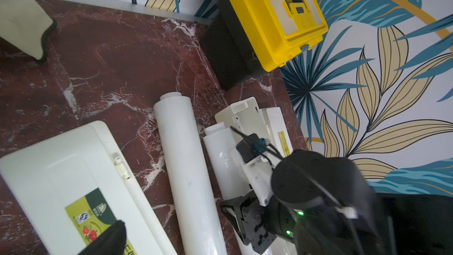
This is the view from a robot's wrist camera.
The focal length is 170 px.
Determine the vertical component, in the gripper camera image, of the roll at pixel (202, 235)'s offset from the gripper's pointing line. 6 in down.
Give me the depth of the roll at pixel (202, 235). 10 in.
Is the roll at pixel (202, 235) to the gripper's left or to its right? Left.
